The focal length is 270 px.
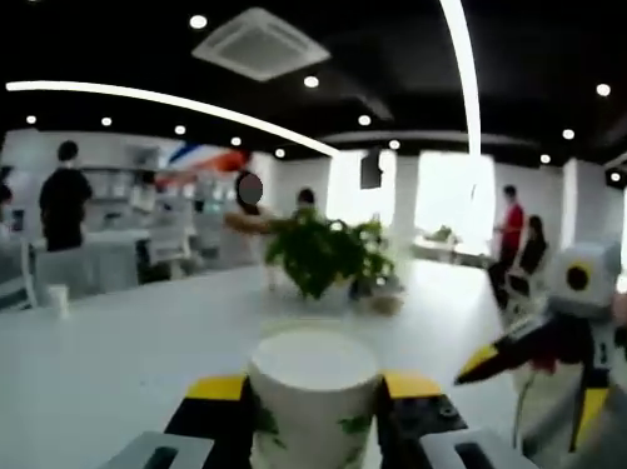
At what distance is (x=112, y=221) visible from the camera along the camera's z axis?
11.496ft

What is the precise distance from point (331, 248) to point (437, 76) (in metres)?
3.138

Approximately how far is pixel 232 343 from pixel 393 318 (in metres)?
0.484

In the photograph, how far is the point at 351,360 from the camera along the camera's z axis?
0.296ft

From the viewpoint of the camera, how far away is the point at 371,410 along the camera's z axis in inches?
3.26

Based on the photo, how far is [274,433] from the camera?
0.078m

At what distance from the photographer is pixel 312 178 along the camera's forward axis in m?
5.914

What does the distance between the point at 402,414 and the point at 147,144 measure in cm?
523.2

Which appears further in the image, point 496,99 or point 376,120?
point 376,120

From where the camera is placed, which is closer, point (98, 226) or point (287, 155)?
point (98, 226)

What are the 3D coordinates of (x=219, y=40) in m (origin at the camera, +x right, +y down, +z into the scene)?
(-0.762, -1.655, 1.698)

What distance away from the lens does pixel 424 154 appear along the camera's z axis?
4.764 meters

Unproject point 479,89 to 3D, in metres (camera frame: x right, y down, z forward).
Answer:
(2.150, -1.955, 2.599)

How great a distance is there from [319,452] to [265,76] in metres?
2.991

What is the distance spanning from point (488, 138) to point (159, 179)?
569.6 centimetres

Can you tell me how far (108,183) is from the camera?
11.302 ft

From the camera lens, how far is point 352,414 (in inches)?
2.98

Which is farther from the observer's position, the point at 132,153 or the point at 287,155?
the point at 287,155

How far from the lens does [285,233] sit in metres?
0.808

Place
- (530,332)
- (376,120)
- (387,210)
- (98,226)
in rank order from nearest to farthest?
(530,332), (98,226), (376,120), (387,210)

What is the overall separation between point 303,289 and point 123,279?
2.359ft

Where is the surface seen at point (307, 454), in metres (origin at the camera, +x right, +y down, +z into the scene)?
(-0.002, 0.082, 0.075)

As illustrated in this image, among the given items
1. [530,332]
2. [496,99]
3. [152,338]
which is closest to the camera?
[530,332]
